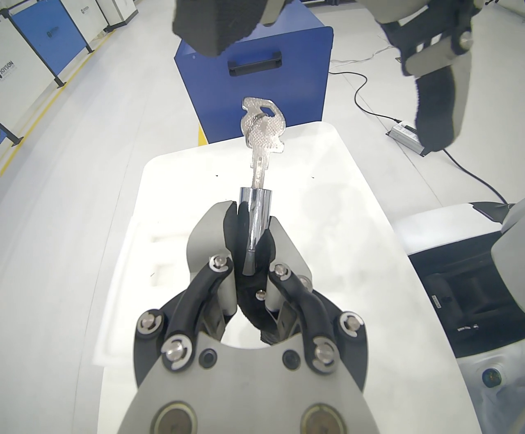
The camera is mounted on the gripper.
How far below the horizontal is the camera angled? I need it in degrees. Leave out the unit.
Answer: 58
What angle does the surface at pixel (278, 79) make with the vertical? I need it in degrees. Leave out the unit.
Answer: 0
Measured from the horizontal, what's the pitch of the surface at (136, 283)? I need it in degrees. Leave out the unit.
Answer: 4
